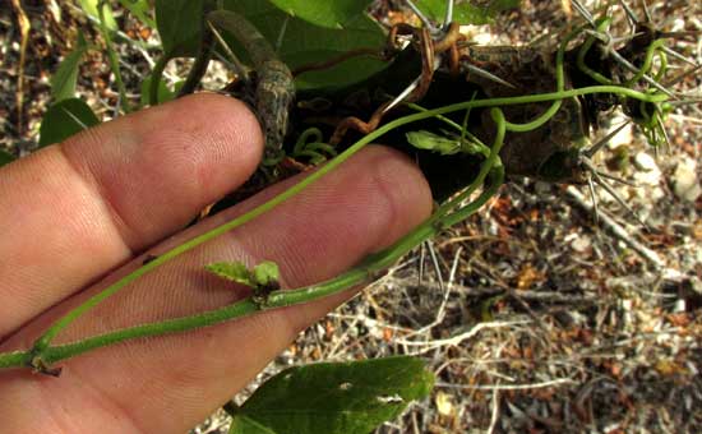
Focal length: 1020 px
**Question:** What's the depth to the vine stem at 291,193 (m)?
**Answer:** 0.166

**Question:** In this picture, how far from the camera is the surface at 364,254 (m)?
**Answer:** 0.175

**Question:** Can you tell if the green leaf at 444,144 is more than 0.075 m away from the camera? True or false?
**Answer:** True

